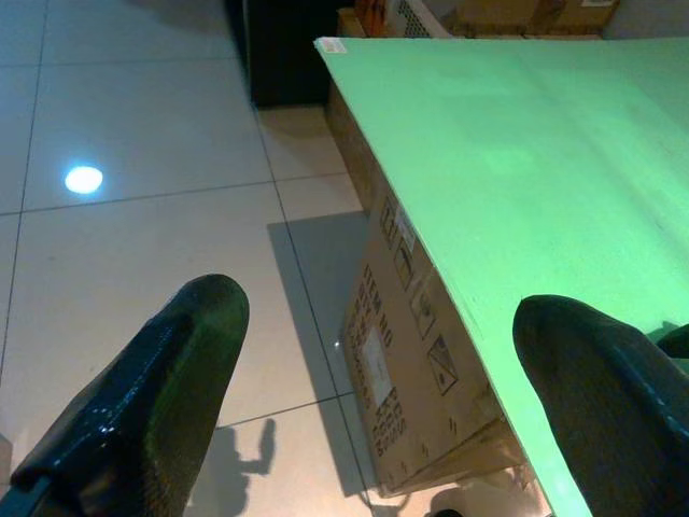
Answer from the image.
What's the depth of the surface at (287, 424) in this frame?
A) 144.2 centimetres
B) 77.3 centimetres
C) 22.2 centimetres
D) 41.5 centimetres
B)
In this image, which is closer: the surface at (292, 180) or the surface at (608, 333)?
A) the surface at (608, 333)
B) the surface at (292, 180)
A)
Can you tell if the surface at (533, 240) is more than 20 centimetres away from the camera?
A) Yes
B) No
A)
i need the depth for the surface at (638, 320)
A) 8.2 centimetres
B) 28.7 centimetres
C) 15.4 centimetres
D) 53.5 centimetres
B)
Need depth of the surface at (674, 167) from the camera.
A) 39.8 centimetres
B) 85.0 centimetres
A)
Please tell me the depth of the surface at (379, 386) as seen from the camera.
A) 64.2 centimetres
B) 125.9 centimetres
C) 16.7 centimetres
D) 32.8 centimetres
A)
